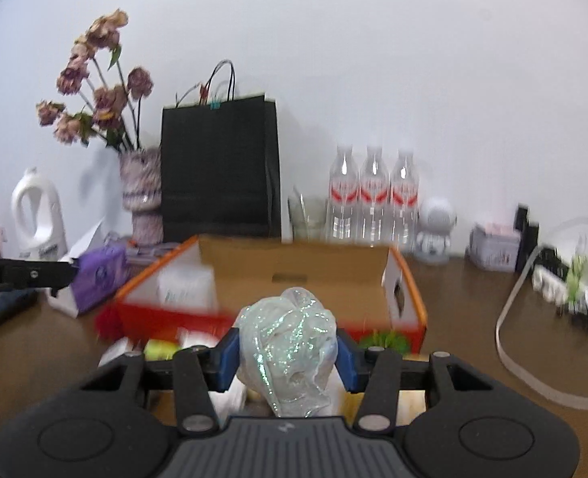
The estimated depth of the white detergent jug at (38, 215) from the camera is 0.45 meters.
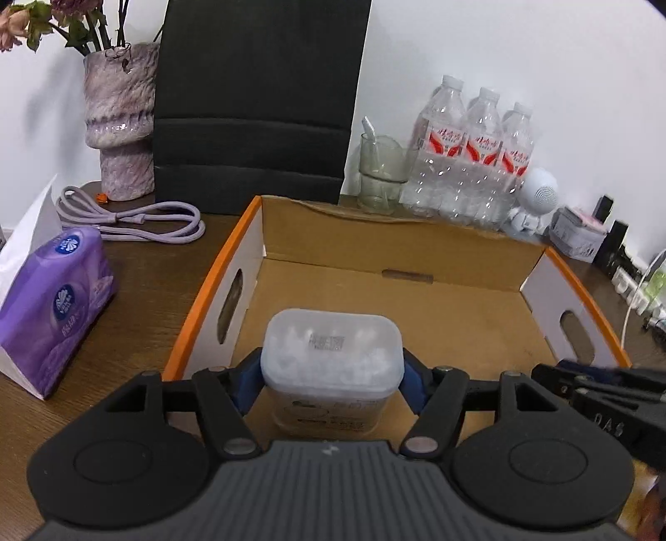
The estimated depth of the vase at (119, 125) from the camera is 0.31 meters.
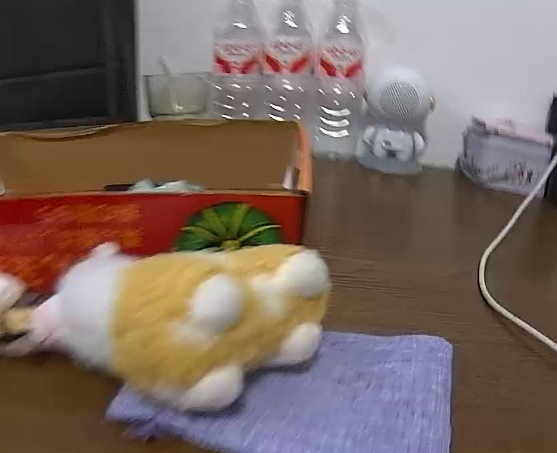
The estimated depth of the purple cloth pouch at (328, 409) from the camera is 0.20 meters.
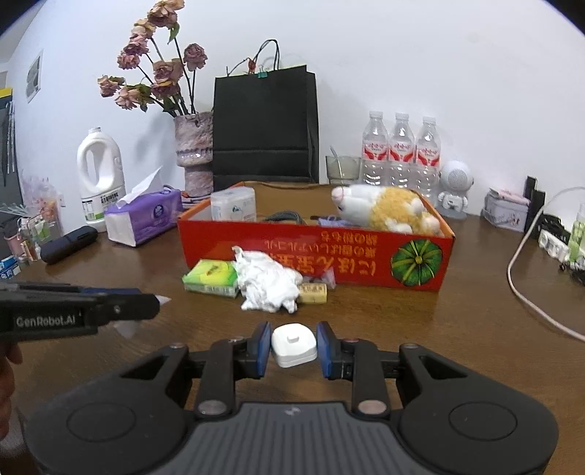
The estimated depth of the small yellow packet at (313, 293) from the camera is 0.28 meters.
